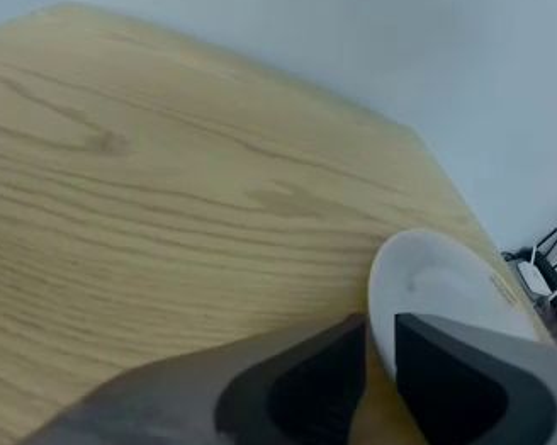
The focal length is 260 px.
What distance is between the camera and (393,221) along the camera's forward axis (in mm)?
201

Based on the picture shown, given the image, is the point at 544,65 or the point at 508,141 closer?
the point at 544,65

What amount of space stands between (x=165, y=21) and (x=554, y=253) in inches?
67.39

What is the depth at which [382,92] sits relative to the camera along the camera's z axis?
35.2cm

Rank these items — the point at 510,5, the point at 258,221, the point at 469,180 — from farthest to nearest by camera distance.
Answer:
the point at 469,180
the point at 510,5
the point at 258,221

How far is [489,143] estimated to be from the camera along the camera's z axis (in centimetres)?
40.7

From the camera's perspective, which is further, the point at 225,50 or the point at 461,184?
the point at 461,184

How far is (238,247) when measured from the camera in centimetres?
14.6

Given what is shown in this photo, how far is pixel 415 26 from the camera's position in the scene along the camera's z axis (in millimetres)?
266

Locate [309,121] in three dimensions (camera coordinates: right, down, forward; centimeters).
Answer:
(2.9, -10.7, 26.1)

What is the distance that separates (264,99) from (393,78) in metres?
0.228

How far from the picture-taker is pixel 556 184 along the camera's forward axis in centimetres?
49.7

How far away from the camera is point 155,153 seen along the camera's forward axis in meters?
0.165

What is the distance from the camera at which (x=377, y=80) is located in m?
0.339

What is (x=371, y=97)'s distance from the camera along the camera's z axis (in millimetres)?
361

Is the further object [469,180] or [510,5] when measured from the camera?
[469,180]

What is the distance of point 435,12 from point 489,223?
2.174 feet

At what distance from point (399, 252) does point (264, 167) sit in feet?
0.370

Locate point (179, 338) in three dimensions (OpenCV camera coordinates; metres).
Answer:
(-0.044, 0.049, 0.111)

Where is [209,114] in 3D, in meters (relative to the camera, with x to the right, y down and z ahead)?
(-0.060, -0.086, 0.209)

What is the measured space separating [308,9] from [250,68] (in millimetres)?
112

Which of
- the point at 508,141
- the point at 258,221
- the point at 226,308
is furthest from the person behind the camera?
the point at 508,141

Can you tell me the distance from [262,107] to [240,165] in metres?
0.094
